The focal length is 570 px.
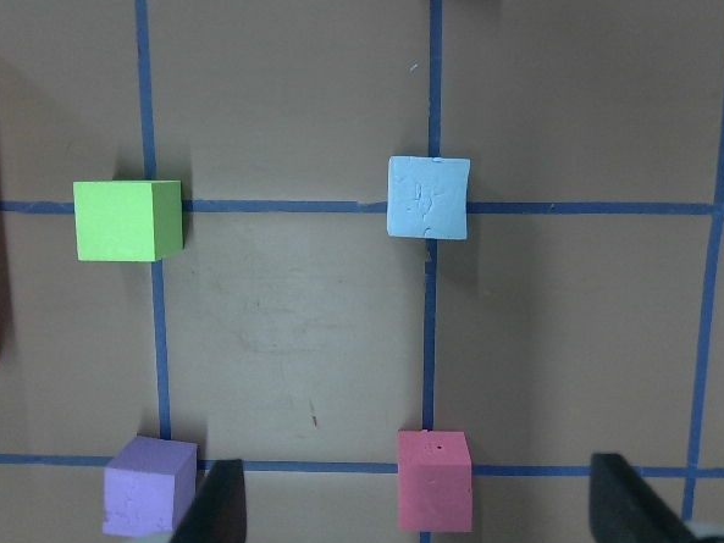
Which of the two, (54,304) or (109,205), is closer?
(109,205)

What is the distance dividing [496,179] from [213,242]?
24.9cm

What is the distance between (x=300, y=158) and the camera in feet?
1.570

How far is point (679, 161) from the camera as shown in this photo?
46.6 centimetres

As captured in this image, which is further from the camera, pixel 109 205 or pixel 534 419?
pixel 534 419

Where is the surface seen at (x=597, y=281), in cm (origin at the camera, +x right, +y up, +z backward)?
(20.3, -0.8, -48.6)

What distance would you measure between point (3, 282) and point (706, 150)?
0.616 m

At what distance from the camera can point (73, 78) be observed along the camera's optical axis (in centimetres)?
47.5

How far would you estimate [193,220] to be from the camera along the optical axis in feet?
1.610

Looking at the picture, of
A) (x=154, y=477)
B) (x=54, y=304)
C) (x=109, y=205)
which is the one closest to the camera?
(x=109, y=205)

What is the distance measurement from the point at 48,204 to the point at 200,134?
0.148 m

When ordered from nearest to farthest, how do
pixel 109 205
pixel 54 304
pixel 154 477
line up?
pixel 109 205 < pixel 154 477 < pixel 54 304

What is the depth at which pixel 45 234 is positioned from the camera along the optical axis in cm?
49.8

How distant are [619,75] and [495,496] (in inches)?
15.08

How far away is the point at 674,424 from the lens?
0.504 metres

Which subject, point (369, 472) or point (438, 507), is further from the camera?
point (369, 472)

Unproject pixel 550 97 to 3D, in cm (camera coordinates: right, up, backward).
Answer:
(15.5, 14.4, -46.2)

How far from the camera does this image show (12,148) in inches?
19.15

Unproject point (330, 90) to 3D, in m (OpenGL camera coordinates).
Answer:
(-0.026, 0.150, -0.468)

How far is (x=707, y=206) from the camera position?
0.472m

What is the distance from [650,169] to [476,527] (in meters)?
0.356

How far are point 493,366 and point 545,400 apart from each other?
0.184 feet

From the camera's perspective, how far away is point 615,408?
1.653ft
